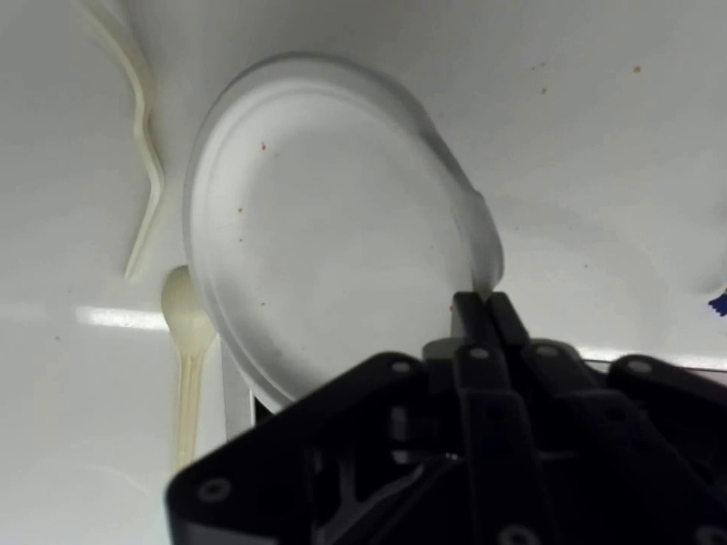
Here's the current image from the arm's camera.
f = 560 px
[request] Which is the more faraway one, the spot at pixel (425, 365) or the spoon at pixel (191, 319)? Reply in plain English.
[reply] Of the spot at pixel (425, 365) and the spoon at pixel (191, 319), the one with the larger depth is the spoon at pixel (191, 319).
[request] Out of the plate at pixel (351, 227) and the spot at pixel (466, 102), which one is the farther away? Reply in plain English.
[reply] For the plate at pixel (351, 227) versus the spot at pixel (466, 102), the deeper object is the spot at pixel (466, 102).
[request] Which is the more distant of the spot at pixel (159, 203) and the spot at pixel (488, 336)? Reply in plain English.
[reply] In terms of distance to the camera, between the spot at pixel (159, 203) and the spot at pixel (488, 336) the larger belongs to the spot at pixel (159, 203).
